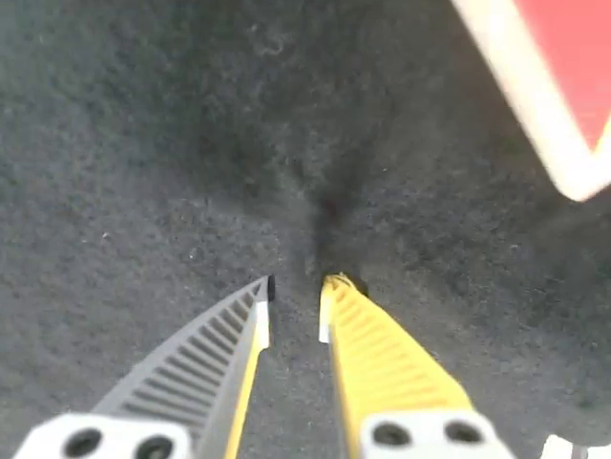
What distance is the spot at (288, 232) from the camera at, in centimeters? 14.0 centimeters
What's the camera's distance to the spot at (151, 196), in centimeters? 13.1 centimeters
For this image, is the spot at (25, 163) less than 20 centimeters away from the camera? yes
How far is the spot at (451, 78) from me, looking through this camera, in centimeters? 12.2 centimeters
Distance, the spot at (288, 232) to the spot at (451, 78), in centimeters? 6.5 centimeters
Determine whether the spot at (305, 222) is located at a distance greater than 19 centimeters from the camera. no
